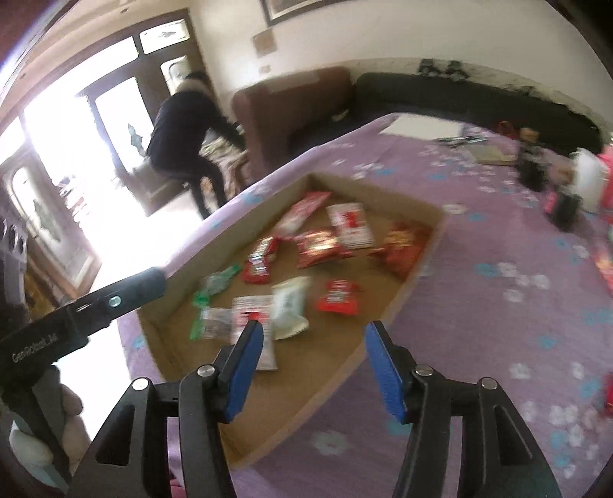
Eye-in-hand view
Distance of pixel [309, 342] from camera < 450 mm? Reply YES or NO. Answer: YES
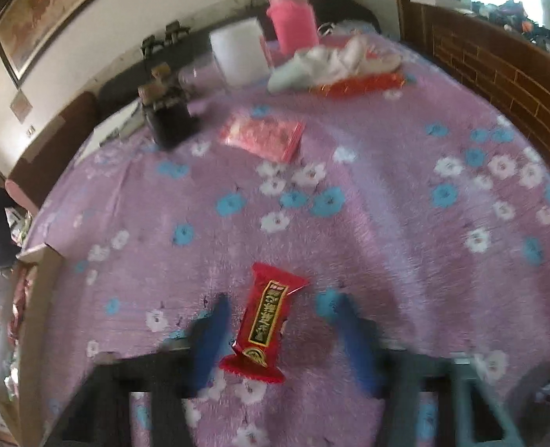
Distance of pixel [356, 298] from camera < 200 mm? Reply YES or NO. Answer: YES
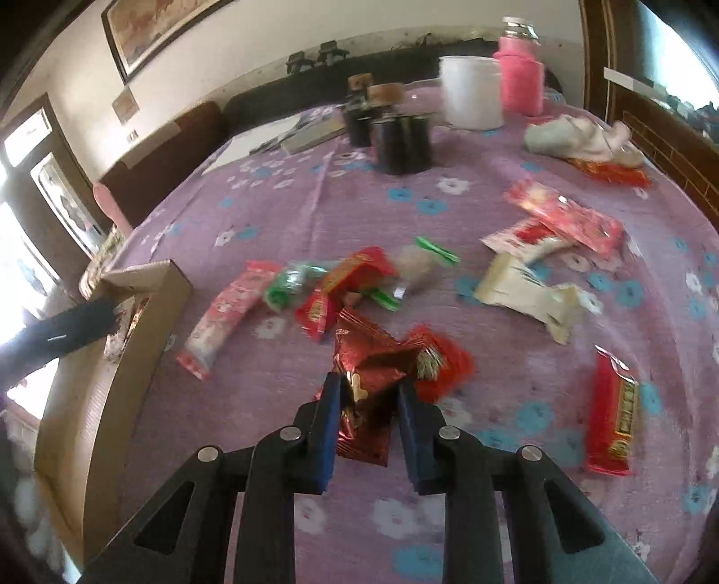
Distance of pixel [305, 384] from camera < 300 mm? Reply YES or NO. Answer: YES
